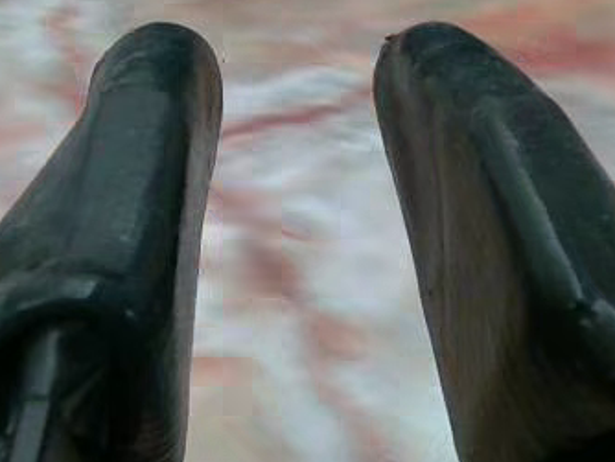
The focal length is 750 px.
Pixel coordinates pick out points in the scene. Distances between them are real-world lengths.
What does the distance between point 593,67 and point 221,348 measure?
23.1cm

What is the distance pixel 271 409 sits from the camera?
9.10 inches

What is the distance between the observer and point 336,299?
0.859 feet

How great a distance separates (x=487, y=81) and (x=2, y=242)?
4.9cm

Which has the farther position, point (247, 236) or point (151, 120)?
point (247, 236)

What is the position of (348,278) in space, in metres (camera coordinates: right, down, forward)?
(0.014, 0.016, 0.269)

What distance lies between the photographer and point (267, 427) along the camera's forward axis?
0.227 m

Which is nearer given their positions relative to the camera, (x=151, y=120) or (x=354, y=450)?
(x=151, y=120)

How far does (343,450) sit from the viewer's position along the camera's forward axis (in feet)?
0.717

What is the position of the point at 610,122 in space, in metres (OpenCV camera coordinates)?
(0.131, -0.047, 0.323)

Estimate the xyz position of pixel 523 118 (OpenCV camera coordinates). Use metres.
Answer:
(0.020, -0.011, 0.069)

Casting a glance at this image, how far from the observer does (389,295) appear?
261 millimetres

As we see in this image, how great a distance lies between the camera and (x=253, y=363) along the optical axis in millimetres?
245

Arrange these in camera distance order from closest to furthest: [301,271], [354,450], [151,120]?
[151,120] < [354,450] < [301,271]

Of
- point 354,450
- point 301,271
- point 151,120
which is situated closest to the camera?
point 151,120

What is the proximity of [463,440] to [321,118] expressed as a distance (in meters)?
0.282

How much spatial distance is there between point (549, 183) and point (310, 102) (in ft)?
1.004

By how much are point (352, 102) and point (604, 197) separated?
30.1 cm

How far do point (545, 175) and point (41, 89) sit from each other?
0.386m

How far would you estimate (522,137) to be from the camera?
67 mm

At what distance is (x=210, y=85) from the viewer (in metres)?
0.086

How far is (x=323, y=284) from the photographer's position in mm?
269

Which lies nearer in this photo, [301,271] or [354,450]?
[354,450]
